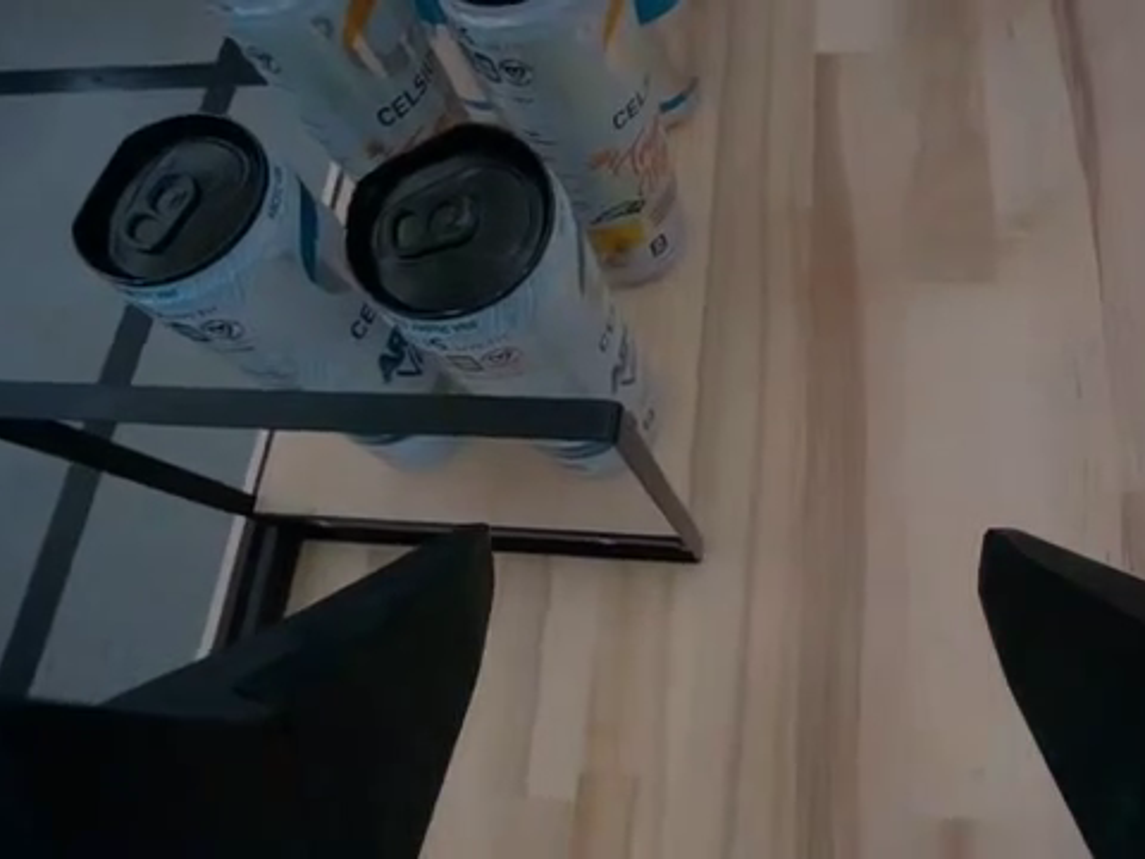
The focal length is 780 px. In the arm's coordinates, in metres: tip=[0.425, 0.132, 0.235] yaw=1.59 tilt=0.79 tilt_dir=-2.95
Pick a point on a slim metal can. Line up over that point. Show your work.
Slim metal can: at (556, 51)
Spot straight below the gripper: (813, 715)
Offset right in the picture ≈ -0.057 m
Offset up in the picture ≈ 0.169 m
Picture right, in the arm's axes = (cos(yaw), sin(yaw)) = (cos(1.59), sin(1.59)) = (-0.019, 1.000)
Picture up, in the arm's axes = (-sin(yaw), cos(yaw)) = (-1.000, -0.019)
Move = offset right × picture right + offset up × picture up = -0.057 × (-0.019, 1.000) + 0.169 × (-1.000, -0.019) = (-0.168, -0.060) m
Goal = tip + move = (0.425, 0.132) + (-0.168, -0.060) = (0.257, 0.072) m
Length of the move = √((-0.168)² + (-0.060)²) = 0.178 m
Lined up to begin with (within 0.02 m)? 0.178 ≥ 0.02, so no
